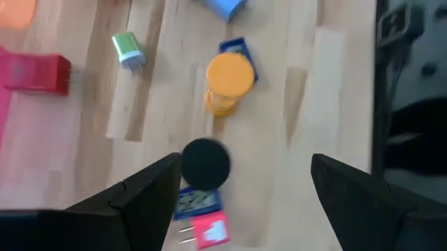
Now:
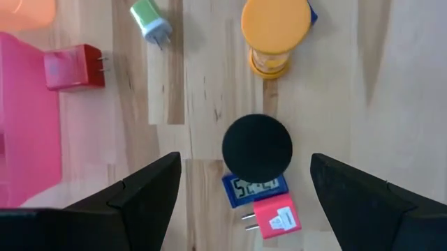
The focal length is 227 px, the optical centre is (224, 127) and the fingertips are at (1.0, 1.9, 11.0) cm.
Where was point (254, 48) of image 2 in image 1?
[212, 90]
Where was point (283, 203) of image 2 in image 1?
[218, 217]
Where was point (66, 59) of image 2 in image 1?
[35, 64]
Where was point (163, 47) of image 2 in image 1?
[134, 73]
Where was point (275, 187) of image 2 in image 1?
[212, 205]
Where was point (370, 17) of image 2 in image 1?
[293, 87]
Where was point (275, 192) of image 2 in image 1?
[212, 208]
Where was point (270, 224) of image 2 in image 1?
[205, 235]
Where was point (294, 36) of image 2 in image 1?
[242, 88]
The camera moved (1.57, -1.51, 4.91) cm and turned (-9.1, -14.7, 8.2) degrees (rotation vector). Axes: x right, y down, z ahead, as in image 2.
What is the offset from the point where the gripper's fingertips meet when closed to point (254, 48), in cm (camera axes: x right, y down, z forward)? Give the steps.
Match in image 1: (212, 90)
Lens distortion: small, but the parallax is too slight for a reliable depth
Depth by eye: about 14.8 cm
Right of the camera = (x - centre x) * depth / focal length = (254 - 224) * 14.8 / 227 = 2.0 cm
Down from the camera = (y - centre y) * depth / focal length = (48 - 127) * 14.8 / 227 = -5.2 cm
Offset = (right, down, depth) - fingertips = (2.0, -5.2, 14.8) - (1.0, 1.9, 11.0) = (1.0, -7.1, 3.8) cm
Would closing now pinch that exact spot? no
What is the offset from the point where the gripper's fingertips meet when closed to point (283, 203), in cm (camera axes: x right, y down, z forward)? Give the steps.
Match in image 1: (218, 217)
Lens distortion: small
Corrected for the turn = (218, 217) rotated by (9.1, 14.7, -8.2) degrees = (286, 175)
Parallax in y = 175 - 203 = -28 px
Pixels from centre = 175 - 127 = 48 px
Depth = (focal length * move down - pixels from centre * move ahead) / parallax = (227 * (-1.51) - 48 * 4.91) / (-28) = (-342.77 - 235.68) / (-28) = -578.45 / (-28) = 20.7 cm
Right of the camera = (x - centre x) * depth / focal length = (283 - 224) * 20.7 / 227 = 5.4 cm
Down from the camera = (y - centre y) * depth / focal length = (203 - 127) * 20.7 / 227 = 6.9 cm
Offset = (right, down, depth) - fingertips = (5.4, 6.9, 20.7) - (1.0, 1.9, 11.0) = (4.4, 5.0, 9.7) cm
Would closing now pinch that exact spot? no
